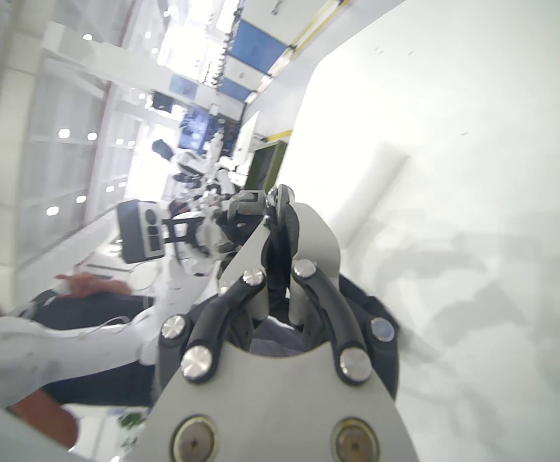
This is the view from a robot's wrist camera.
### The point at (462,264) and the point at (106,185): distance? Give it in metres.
I get 6.366 m.

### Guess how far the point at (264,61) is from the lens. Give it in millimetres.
Estimated at 3875 mm.

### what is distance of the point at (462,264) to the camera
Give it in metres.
Depth: 0.185 m.

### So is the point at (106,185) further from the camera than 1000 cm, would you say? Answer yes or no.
No

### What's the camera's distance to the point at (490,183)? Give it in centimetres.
Close to 17.7 cm.

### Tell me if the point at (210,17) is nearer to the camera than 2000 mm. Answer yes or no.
No

